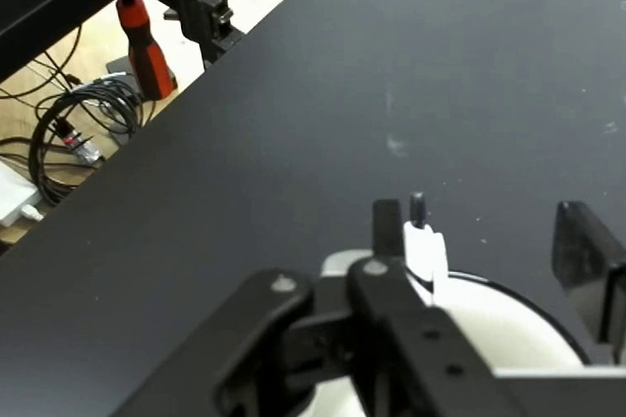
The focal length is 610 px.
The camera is 26.3 centimetres above the table.
